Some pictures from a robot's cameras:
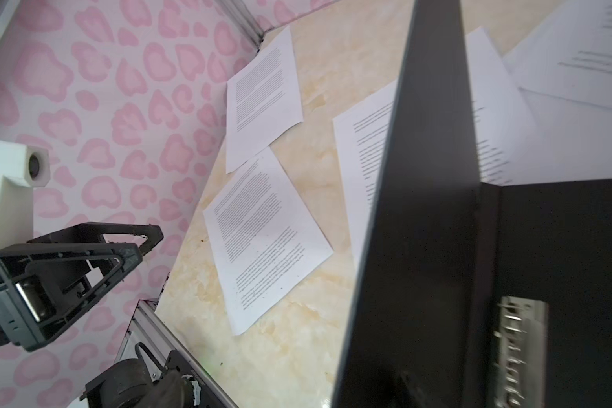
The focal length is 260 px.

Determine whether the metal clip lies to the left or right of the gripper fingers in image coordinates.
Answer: right
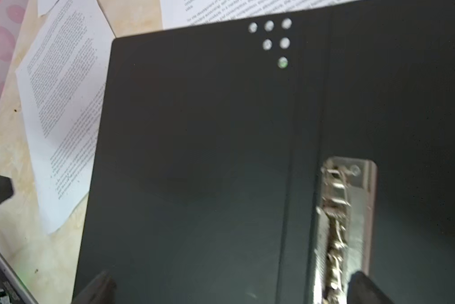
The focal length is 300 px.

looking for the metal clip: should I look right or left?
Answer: right
